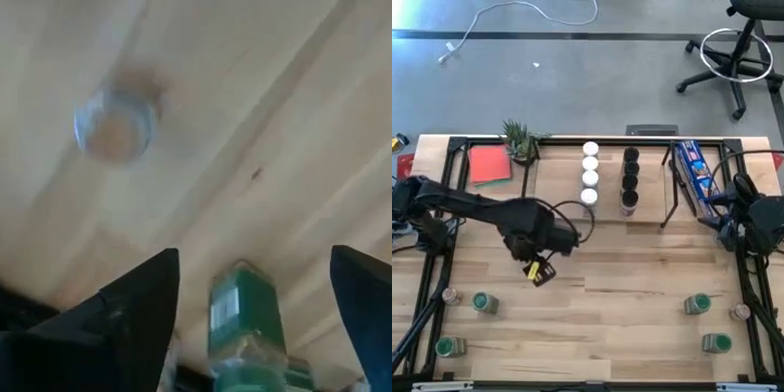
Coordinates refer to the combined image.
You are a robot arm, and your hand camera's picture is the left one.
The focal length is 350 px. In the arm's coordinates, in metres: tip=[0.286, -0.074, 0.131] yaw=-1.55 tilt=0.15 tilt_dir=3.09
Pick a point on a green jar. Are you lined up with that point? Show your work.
Green jar: pixel (243, 320)
Spot straight below the gripper: (237, 123)
Error right in the picture ≈ 0.005 m
Error up in the picture ≈ -0.117 m
Picture right, in the arm's axes = (cos(yaw), sin(yaw)) = (cos(-1.55), sin(-1.55)) = (0.021, -1.000)
Picture up, in the arm's axes = (-sin(yaw), cos(yaw)) = (1.000, 0.021)
Move = error right × picture right + error up × picture up = 0.005 × (0.021, -1.000) + (-0.117) × (1.000, 0.021) = (-0.117, -0.007) m
Target = tip + move = (0.286, -0.074) + (-0.117, -0.007) = (0.169, -0.081) m
Length of the move = √((-0.117)² + (-0.007)²) = 0.117 m
Lined up (within 0.02 m)? 0.117 ≥ 0.02, so no
